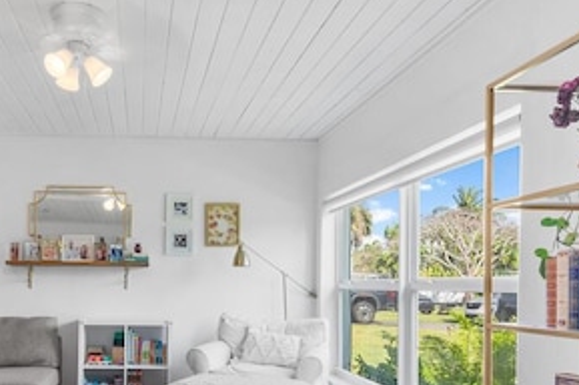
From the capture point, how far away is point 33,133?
199 inches

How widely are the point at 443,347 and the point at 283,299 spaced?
185 cm

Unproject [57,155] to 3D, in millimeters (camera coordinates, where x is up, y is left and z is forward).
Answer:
(334, 2015, 5145)

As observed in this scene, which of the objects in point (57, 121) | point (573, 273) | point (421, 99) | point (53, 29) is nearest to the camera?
point (573, 273)

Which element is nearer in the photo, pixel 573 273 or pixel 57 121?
pixel 573 273

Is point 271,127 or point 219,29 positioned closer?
point 219,29

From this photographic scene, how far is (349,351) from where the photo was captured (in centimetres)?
518

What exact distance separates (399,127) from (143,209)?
7.71ft

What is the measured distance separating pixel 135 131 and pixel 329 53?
2.15 metres

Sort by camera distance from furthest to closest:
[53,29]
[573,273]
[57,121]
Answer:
[57,121]
[53,29]
[573,273]

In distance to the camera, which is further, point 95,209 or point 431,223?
point 95,209

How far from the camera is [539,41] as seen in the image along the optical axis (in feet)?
9.06

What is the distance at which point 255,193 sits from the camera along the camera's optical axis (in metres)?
5.54

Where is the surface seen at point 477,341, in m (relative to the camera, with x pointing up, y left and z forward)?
(-0.82, -0.98, 3.51)

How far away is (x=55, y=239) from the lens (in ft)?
16.3

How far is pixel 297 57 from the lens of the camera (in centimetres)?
366

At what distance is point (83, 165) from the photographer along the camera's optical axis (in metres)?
5.19

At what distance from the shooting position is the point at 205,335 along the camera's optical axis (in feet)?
17.2

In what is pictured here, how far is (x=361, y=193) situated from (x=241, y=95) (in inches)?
47.0

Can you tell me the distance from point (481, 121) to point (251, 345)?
247 cm

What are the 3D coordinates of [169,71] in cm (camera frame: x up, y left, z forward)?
(72, 73, 373)

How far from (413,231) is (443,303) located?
61 centimetres

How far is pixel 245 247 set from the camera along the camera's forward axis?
5.44m
